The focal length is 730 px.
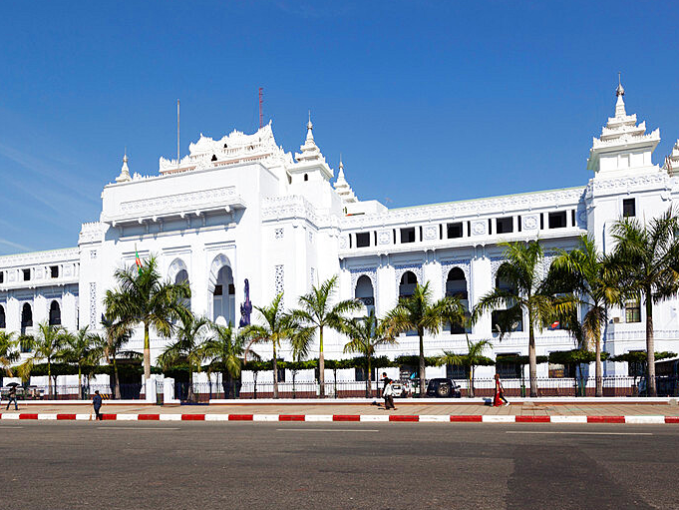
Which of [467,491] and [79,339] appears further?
[79,339]

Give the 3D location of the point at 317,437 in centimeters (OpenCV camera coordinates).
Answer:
(-40, 332, 1331)

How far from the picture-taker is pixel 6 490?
750 cm

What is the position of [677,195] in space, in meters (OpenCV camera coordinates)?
(18.99, -3.36, 41.77)

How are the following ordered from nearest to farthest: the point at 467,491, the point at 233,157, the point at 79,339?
the point at 467,491, the point at 79,339, the point at 233,157

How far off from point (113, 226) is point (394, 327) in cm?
2602

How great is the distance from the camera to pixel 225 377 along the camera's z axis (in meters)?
40.0

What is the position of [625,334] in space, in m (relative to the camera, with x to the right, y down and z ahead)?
(15.15, 4.23, 39.29)

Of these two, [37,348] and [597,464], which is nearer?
[597,464]

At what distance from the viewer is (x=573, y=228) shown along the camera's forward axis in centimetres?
4442

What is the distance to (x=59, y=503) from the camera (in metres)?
6.67

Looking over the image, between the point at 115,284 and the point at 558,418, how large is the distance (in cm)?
3987

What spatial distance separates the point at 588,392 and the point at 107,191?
116 ft

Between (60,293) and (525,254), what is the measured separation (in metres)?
43.2

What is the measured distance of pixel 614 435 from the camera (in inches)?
507

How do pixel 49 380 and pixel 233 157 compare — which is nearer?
pixel 49 380

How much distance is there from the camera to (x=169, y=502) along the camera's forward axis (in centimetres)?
662

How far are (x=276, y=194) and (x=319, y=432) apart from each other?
37.5 meters

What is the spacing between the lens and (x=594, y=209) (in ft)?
140

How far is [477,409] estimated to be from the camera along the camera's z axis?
2342cm

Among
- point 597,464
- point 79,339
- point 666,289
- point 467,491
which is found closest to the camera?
point 467,491

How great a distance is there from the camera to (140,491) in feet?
23.8

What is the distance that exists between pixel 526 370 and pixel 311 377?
12.4 m
